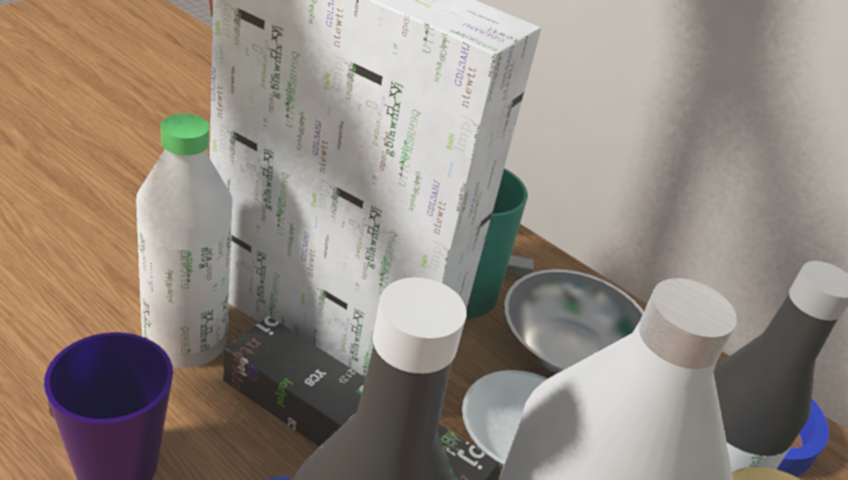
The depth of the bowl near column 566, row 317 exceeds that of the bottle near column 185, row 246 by 18.1 cm.
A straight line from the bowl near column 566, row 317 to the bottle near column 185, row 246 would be 34.3 cm long.
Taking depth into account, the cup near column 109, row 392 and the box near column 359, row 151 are 22.7 cm apart.
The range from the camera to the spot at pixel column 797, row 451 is 65.6 cm.
